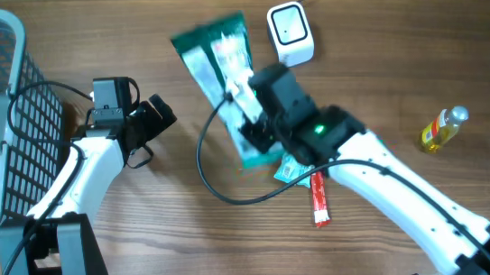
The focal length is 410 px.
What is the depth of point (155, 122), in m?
0.790
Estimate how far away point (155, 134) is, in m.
0.795
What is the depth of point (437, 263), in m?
0.435
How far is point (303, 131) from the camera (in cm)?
51.8
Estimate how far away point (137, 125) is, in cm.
73.8
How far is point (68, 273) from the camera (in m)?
0.434
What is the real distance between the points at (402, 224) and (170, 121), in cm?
49.9
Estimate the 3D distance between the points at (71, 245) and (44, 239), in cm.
5.6
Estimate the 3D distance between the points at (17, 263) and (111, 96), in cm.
31.2
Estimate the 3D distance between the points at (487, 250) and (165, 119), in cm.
58.4
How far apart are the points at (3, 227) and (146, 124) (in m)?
0.378
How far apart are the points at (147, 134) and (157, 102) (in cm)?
7.0
